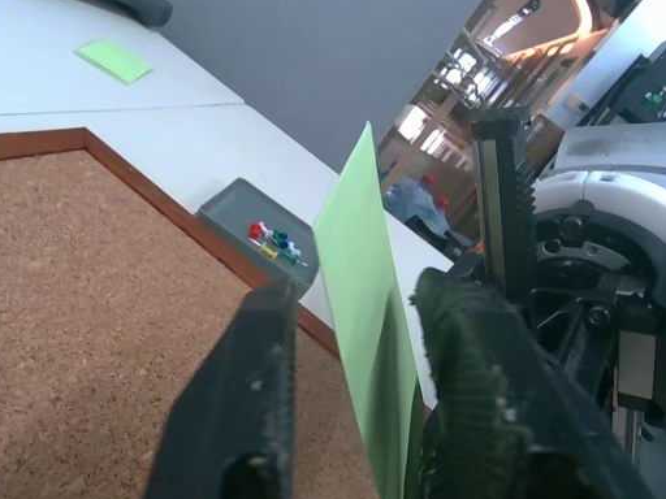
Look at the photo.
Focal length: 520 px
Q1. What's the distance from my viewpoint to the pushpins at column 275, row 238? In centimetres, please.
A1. 37.5 cm

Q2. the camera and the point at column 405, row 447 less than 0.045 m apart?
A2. nope

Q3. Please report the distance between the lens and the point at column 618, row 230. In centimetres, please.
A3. 13.9 cm

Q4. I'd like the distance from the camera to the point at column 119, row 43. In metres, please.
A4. 0.528 m

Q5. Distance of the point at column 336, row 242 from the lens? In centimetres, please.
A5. 8.2 cm

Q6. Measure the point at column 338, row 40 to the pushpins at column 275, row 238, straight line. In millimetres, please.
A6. 552 mm

